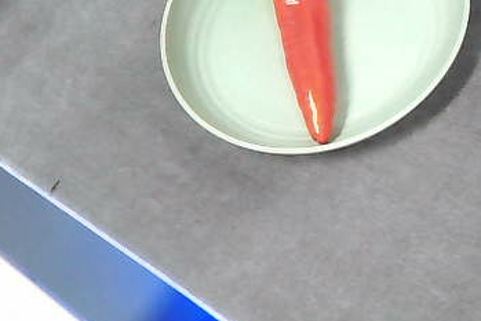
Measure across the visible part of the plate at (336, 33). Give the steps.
Actual size: about 19.5 cm
Edges: (161, 33), (463, 33)
Size in pixels = 463 - 161 = 302 px
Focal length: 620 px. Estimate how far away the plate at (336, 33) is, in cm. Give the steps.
Distance = focal length * actual size / size in pixels = 620 * 19.5 / 302 = 40.0 cm
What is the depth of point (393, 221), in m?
0.37
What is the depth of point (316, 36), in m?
0.38
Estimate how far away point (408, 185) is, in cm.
37.2
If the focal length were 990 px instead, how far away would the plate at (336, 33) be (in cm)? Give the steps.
Distance = focal length * actual size / size in pixels = 990 * 19.5 / 302 = 63.9 cm
